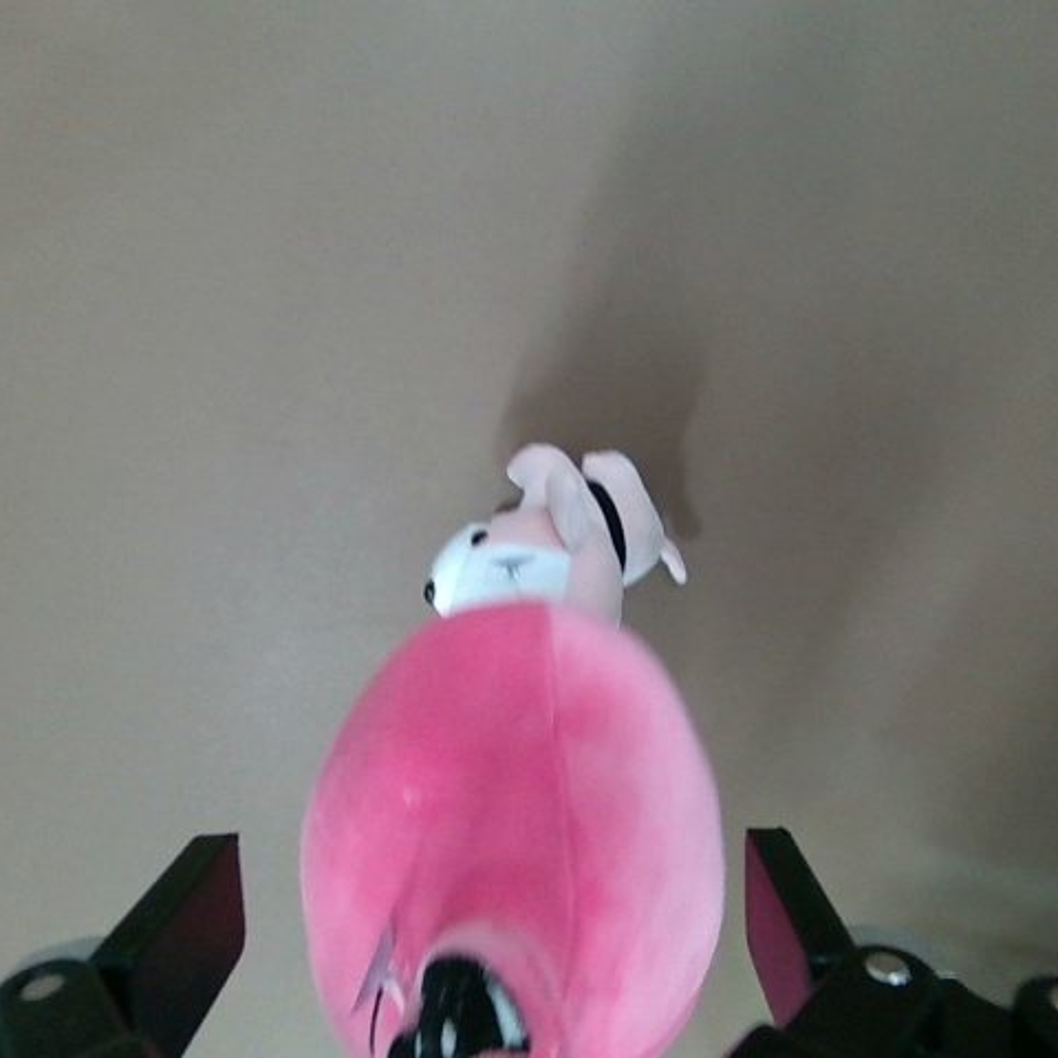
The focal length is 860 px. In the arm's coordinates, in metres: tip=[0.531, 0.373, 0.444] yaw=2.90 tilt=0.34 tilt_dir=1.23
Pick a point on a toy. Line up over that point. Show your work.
Toy: pixel (521, 814)
Going straight down, the gripper lands at: (548, 325)
Gap right in the image ≈ 0.003 m
Gap up in the image ≈ -0.036 m
Image right, in the arm's axes = (cos(yaw), sin(yaw)) = (cos(2.90), sin(2.90)) = (-0.971, 0.239)
Image up, in the arm's axes = (-sin(yaw), cos(yaw)) = (-0.239, -0.971)
Move = gap right * image right + gap up * image up = 0.003 * (-0.971, 0.239) + (-0.036) * (-0.239, -0.971) = (0.006, 0.036) m
Goal = tip + move = (0.531, 0.373) + (0.006, 0.036) = (0.537, 0.409) m
Distance to move = sqrt(0.006^2 + 0.036^2) = 0.036 m
Lined up before the move (within 0.02 m)? 0.036 >= 0.02, so no
